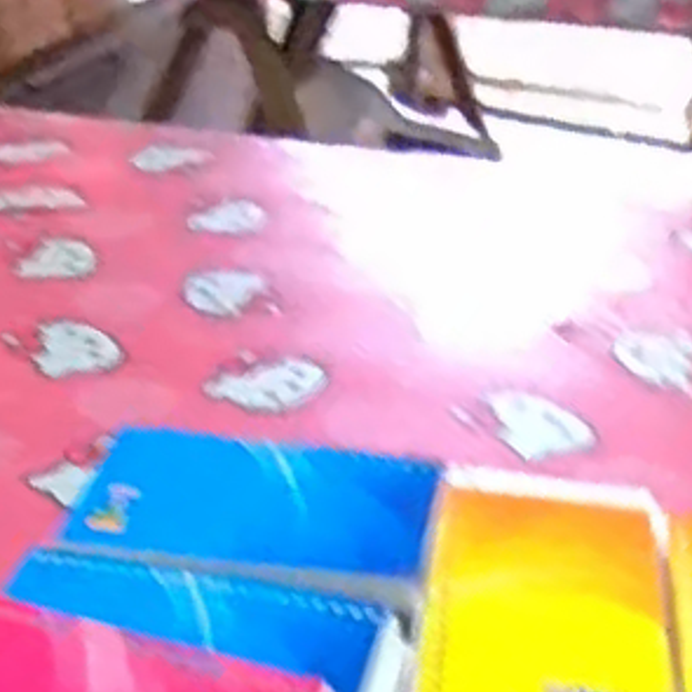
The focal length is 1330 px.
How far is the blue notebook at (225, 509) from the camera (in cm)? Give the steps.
Endpoints: (92, 474), (428, 541)
Real span ≈ 12.6 cm
Span in the image = √((428 − 92)² + (541 − 474)²) = 343 px
Distance = focal length × real span / span in the image = 1330 × 12.6 / 343 = 48.9 cm
